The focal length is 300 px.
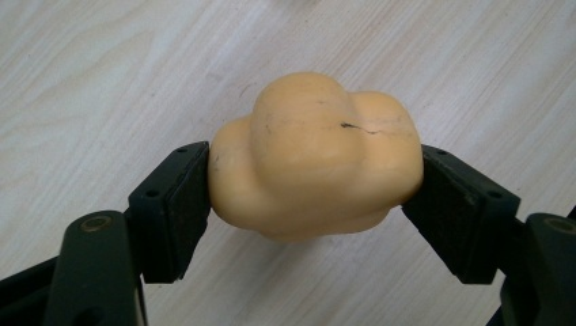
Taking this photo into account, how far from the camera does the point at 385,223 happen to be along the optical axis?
15.6 cm

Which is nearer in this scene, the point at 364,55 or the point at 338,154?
the point at 338,154

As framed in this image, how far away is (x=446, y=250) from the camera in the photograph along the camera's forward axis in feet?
0.261

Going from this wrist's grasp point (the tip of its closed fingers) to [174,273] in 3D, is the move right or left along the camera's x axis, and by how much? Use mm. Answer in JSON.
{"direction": "left", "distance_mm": 37}

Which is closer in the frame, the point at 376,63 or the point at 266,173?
the point at 266,173

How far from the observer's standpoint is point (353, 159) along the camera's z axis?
2.68 inches

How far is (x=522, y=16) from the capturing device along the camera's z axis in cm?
16.8

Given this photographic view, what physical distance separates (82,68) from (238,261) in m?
0.130

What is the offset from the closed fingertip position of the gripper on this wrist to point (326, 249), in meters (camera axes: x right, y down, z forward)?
(0.010, 0.043, 0.042)

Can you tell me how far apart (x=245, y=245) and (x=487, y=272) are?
10.8 centimetres

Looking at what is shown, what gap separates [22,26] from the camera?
15.3 cm

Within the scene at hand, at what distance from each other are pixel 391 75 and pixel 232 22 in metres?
0.091

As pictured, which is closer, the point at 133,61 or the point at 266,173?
the point at 266,173

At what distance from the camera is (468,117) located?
162 millimetres

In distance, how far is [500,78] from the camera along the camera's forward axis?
164mm

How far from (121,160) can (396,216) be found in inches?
5.77

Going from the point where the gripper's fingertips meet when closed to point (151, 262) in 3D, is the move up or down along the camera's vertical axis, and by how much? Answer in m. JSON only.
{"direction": "down", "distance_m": 0.021}

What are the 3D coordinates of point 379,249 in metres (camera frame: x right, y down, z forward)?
(0.048, 0.045, 0.155)

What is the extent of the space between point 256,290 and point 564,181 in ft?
0.588

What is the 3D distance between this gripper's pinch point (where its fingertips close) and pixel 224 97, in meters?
0.072

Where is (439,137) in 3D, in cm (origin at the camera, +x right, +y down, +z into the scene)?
(8.3, -1.4, 16.0)

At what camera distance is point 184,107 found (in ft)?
0.508

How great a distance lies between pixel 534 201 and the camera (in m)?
0.161

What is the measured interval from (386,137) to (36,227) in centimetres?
17.3

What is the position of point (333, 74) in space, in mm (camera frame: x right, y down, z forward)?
(25, -48, 160)
